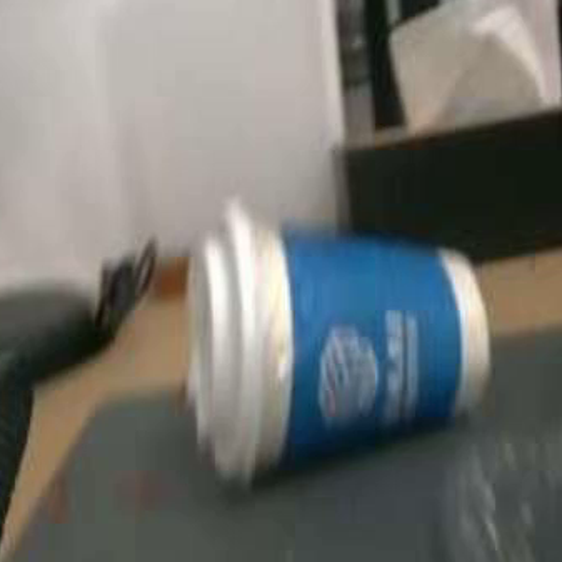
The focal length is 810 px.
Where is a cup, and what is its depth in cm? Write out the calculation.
Pixel: (331, 342)
Endpoints: (190, 343), (487, 343)
Apparent size = 487 − 190 = 297 px
Physical size ≈ 12.9 cm
Distance = focal length × physical size ÷ apparent size = 810 × 12.9 ÷ 297 = 35.2 cm
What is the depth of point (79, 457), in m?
0.410
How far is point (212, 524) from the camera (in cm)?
33.0
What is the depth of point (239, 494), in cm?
34.5
